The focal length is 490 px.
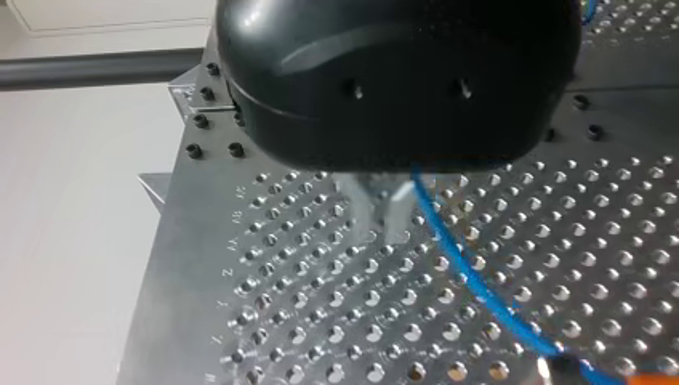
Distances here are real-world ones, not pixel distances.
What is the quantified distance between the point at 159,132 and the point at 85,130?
0.224 meters

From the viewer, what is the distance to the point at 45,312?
42.32 inches

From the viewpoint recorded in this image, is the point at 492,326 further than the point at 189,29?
No

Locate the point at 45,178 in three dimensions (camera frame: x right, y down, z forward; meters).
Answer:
(-0.801, -0.077, 1.307)

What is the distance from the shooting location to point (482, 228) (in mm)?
287

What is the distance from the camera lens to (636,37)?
1.266 ft

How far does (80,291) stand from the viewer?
3.609ft

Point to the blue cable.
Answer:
[471,278]

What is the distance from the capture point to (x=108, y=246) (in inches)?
45.84

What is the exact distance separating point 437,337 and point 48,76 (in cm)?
43.3

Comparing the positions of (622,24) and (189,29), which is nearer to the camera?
(622,24)

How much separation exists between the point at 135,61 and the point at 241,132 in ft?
0.605

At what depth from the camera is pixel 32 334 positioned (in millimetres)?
1045

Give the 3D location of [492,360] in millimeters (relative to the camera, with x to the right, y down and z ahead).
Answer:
(73, 75, 241)

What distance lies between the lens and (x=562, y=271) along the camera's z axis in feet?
0.875

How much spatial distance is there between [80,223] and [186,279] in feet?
3.564

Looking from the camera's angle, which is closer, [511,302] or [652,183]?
[511,302]

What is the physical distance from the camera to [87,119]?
143.1 cm
